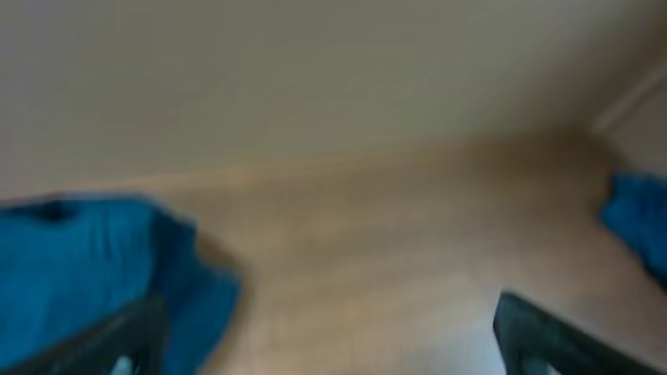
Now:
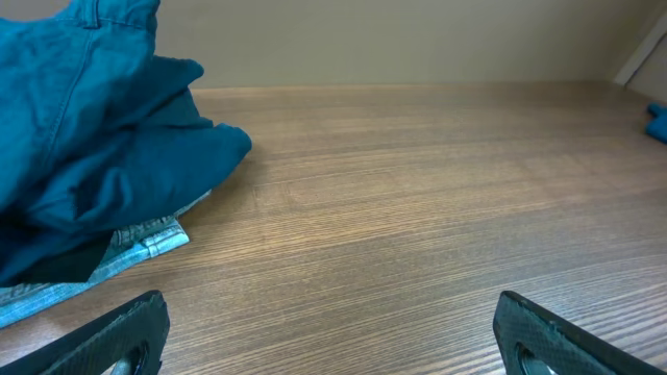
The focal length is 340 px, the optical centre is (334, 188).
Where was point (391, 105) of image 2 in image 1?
[372, 188]
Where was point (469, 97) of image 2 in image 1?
[447, 168]
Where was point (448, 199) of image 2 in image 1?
[407, 322]
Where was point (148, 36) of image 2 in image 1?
[154, 251]
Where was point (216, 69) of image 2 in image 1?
[208, 157]
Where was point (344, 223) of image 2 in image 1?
[318, 358]
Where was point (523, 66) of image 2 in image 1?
[506, 124]
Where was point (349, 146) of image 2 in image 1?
[329, 255]
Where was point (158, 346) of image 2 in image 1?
on the gripper
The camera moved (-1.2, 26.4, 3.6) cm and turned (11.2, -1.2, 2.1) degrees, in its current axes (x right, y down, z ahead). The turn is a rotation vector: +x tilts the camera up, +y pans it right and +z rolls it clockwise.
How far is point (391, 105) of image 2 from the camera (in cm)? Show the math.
Match in image 1: (372, 188)
Lens distortion: small
Corrected for the turn = (372, 188) rotated by (-11.2, 1.2, -2.1) degrees = (381, 254)
Disparity in y = 254 - 105 = 149 px
Pixels from centre = 254 - 188 = 66 px
Depth = (focal length * move down - pixels from centre * move ahead) / disparity = (340 * 26.4 - 66 * 3.6) / 149 = (8976 - 237.6) / 149 = 8738.4 / 149 = 58.6 cm
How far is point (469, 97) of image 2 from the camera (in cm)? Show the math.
Match in image 1: (447, 168)
Lens distortion: small
Corrected for the turn = (447, 168) rotated by (-11.2, 1.2, -2.1) degrees = (456, 231)
Disparity in y = 231 - 97 = 134 px
Pixels from centre = 231 - 188 = 43 px
Depth = (focal length * move down - pixels from centre * move ahead) / disparity = (340 * 26.4 - 43 * 3.6) / 134 = (8976 - 154.8) / 134 = 8821.2 / 134 = 65.8 cm
